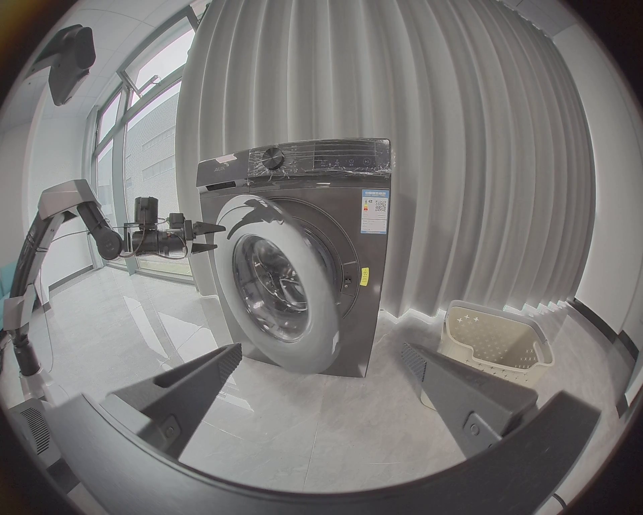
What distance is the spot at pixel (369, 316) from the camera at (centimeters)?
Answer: Somewhere near 51.1 centimeters.
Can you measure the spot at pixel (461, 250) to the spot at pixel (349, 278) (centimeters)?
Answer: Looks like 77.3 centimeters.
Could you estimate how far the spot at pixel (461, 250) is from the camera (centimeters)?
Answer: 80.4 centimeters or so.
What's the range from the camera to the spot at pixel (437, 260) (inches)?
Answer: I'd say 33.7 inches.
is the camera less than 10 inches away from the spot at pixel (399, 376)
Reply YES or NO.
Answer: NO.
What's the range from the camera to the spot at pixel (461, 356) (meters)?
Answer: It's about 0.354 meters away.
